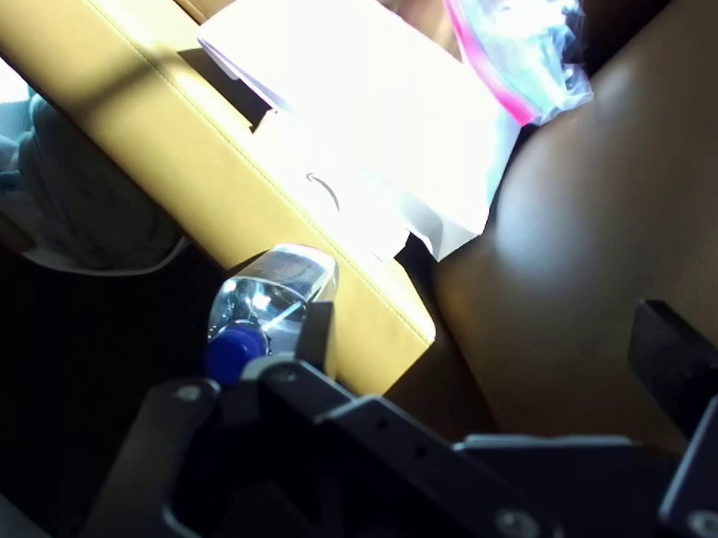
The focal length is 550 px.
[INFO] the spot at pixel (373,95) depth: 0.549 metres
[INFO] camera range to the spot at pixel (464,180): 0.543 metres
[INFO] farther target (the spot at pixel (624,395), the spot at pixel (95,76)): The spot at pixel (95,76)
